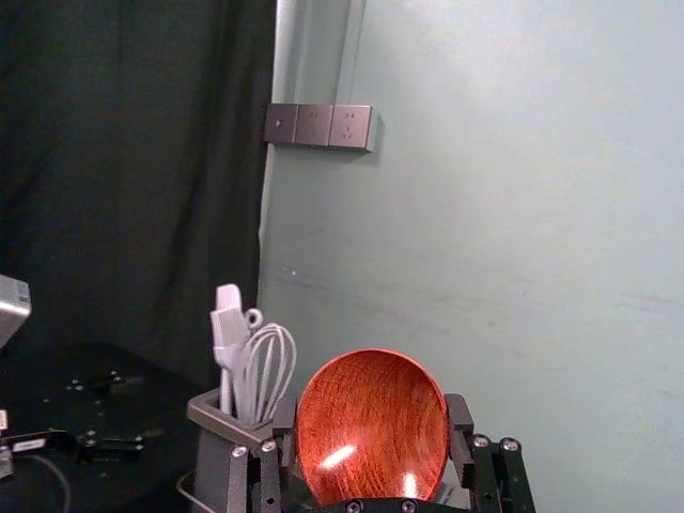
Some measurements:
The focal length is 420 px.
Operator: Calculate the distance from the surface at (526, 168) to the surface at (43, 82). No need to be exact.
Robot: Approx. 0.85 meters.
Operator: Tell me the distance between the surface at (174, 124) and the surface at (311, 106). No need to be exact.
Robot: Approx. 0.29 meters.
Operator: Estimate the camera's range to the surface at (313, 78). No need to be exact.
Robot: Approx. 0.96 meters.
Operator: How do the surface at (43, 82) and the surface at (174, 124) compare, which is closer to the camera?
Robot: The surface at (43, 82).
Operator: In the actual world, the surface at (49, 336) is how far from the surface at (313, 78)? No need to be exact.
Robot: Approx. 0.77 meters.
